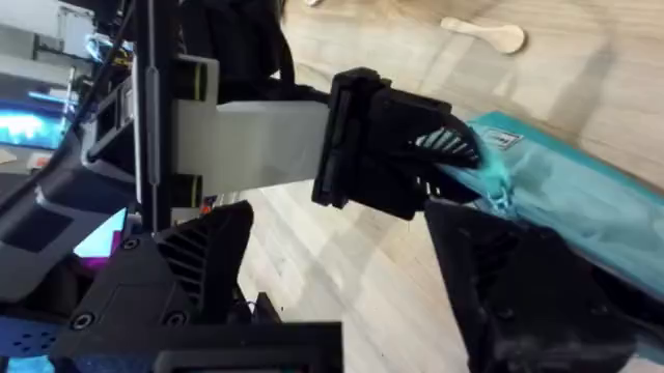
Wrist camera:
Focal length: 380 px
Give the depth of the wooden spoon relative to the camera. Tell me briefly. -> Approximately 14.0 in.
